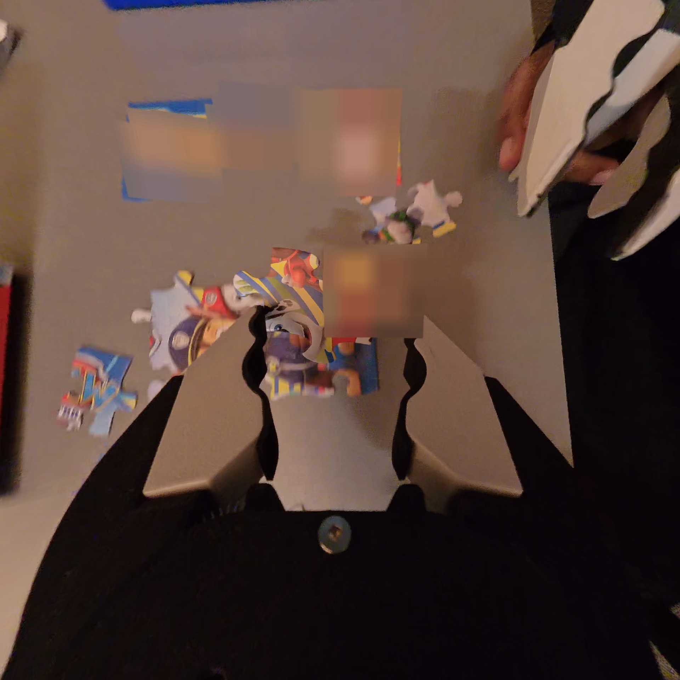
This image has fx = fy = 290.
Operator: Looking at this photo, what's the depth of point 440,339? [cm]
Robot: Looks like 11.0 centimeters.
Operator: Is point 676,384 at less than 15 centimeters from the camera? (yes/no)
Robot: No
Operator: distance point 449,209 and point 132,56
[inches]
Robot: It's about 12.2 inches.
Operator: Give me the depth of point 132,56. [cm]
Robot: The depth is 25.2 centimeters.
